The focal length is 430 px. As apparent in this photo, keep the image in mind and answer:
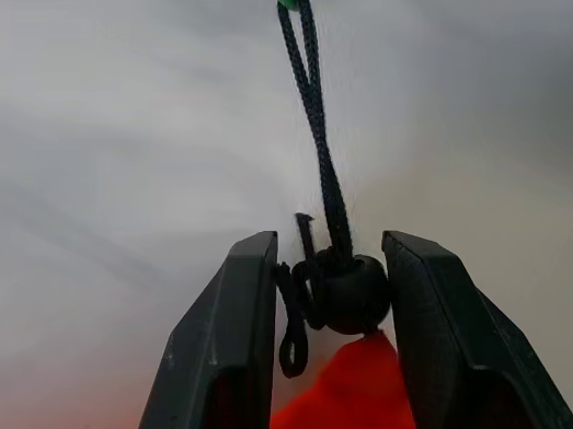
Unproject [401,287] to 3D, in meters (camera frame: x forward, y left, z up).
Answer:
(0.090, -0.024, -0.015)

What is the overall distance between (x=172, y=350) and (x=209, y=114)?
7.9cm

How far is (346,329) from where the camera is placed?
9.5cm

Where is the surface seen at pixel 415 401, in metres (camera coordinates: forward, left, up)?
(0.078, -0.023, -0.034)

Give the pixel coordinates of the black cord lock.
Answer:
(356, 294)

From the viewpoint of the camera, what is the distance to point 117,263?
10.0 cm

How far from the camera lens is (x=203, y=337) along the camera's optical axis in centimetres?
6.7

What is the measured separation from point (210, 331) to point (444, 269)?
41mm

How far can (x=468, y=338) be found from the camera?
6.4 cm

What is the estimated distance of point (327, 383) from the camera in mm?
97

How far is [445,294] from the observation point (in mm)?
70

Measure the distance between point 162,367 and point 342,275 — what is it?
4.3 cm

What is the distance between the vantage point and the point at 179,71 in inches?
5.26

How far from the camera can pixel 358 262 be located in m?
0.10

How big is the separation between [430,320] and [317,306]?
29mm
